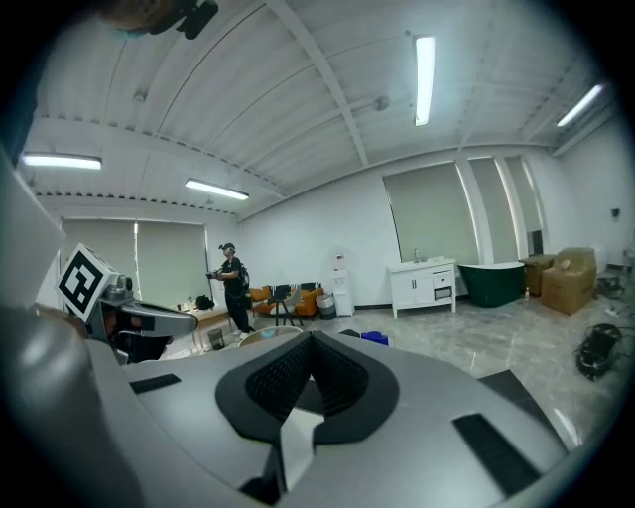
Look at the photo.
whats closer to the camera the spot at (245,335) or the spot at (337,251)
Use a full sentence.
Depth-wise, of the spot at (245,335) and the spot at (337,251), the nearer is the spot at (245,335).
Please report the distance between the lens and the spot at (322,147). Report lengths in meters. A rough figure will do. Use a full sentence.
Relative to the camera, the spot at (322,147) sits at a depth of 2.0 m.
what is distance of the spot at (251,220) to the camera
Report lengths in meters. A rough figure will do. Use a full sentence.
The scene depth at the spot at (251,220) is 3.7 m.
Please tell me the depth of the spot at (399,131) as seen from the camera. Report lengths in meters. A rough figure will do. Use a full sentence.
The spot at (399,131) has a depth from the camera of 1.7 m.
